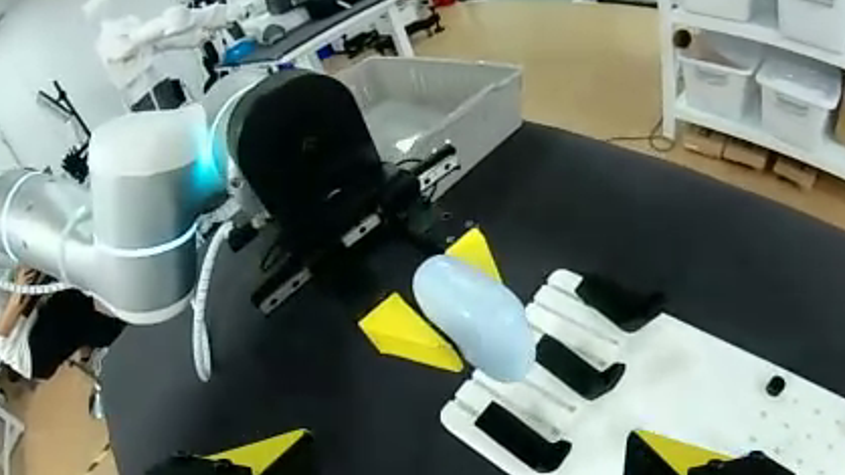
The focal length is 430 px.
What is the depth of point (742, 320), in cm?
28.6
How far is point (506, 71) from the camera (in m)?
0.476
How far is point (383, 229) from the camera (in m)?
0.216
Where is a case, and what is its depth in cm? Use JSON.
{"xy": [470, 318], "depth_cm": 14.9}
